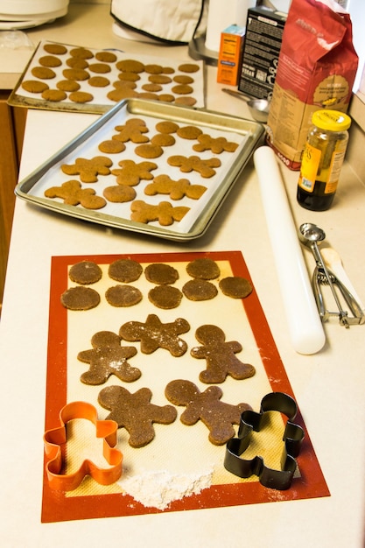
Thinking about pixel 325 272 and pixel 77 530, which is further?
pixel 325 272

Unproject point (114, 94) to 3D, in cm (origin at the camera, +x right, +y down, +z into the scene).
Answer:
(-16, -43, 141)

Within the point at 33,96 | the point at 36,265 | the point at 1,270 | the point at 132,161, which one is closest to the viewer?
the point at 36,265

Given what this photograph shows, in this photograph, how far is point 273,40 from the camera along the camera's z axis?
129 cm

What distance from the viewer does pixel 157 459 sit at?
2.14ft

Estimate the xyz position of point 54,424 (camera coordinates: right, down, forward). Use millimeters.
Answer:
(-146, 171, 672)

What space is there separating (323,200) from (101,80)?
709mm

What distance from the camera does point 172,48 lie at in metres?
1.72

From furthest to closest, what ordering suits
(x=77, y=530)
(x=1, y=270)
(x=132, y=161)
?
(x=1, y=270), (x=132, y=161), (x=77, y=530)

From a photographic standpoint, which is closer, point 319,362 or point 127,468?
point 127,468

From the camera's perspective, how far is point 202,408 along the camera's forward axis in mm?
702

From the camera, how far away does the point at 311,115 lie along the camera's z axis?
3.58 ft

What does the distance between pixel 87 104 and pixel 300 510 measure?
1.05m

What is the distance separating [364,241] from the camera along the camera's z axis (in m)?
1.01

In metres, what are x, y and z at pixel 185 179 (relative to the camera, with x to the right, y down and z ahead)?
(0.00, -0.18, 1.11)

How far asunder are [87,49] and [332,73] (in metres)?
0.82

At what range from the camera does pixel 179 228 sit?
3.24ft

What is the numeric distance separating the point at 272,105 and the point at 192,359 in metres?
0.64

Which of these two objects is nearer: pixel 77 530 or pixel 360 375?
pixel 77 530

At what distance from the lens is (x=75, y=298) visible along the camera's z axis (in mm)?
843

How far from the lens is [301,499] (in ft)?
2.04

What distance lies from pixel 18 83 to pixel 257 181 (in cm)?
64

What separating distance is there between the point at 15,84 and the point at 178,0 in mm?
517
